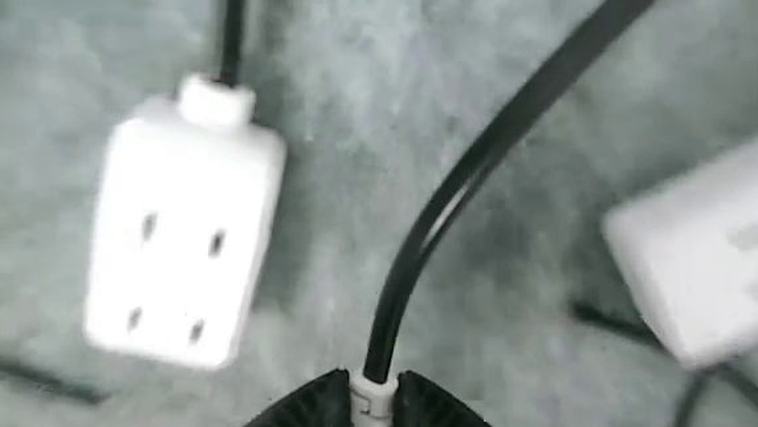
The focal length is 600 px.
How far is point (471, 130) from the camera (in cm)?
11.8
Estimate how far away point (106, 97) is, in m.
0.118
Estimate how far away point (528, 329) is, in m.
0.143
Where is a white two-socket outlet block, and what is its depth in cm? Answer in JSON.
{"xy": [191, 178], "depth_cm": 10.4}
